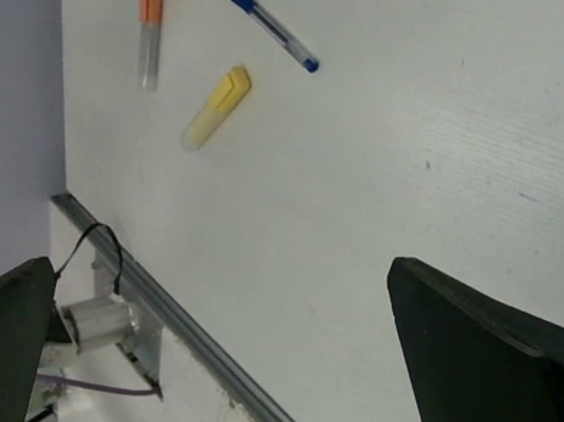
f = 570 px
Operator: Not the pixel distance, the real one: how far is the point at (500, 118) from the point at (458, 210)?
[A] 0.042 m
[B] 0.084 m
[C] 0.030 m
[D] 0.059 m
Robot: D
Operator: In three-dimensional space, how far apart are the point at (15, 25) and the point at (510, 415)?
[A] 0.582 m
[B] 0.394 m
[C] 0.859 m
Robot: C
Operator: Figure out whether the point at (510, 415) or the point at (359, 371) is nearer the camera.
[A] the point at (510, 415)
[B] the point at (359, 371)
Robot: A
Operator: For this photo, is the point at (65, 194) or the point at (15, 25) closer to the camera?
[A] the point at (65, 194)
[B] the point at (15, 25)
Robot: B
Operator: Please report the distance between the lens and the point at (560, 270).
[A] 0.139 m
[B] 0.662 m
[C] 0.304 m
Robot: C
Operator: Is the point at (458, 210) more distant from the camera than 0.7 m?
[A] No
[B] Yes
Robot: A
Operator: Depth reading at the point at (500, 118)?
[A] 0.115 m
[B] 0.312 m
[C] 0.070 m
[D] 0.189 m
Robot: B
